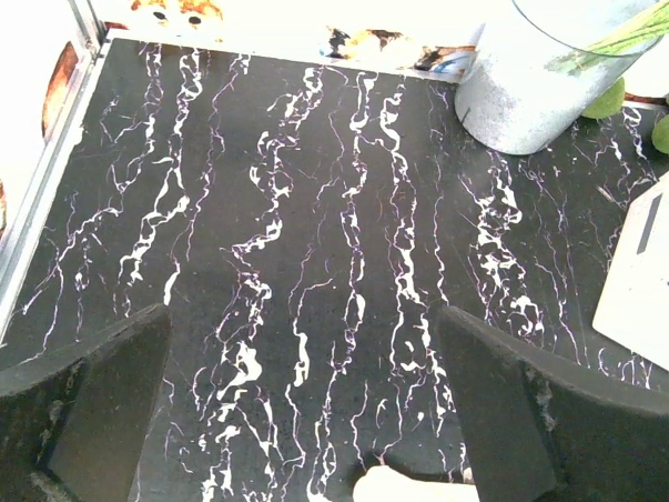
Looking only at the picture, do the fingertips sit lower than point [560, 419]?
No.

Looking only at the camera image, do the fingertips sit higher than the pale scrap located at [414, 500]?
Yes.

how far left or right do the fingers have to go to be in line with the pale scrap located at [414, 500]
The arm's lateral step to align the jaws with the pale scrap located at [414, 500] is 9.2 centimeters to the right.

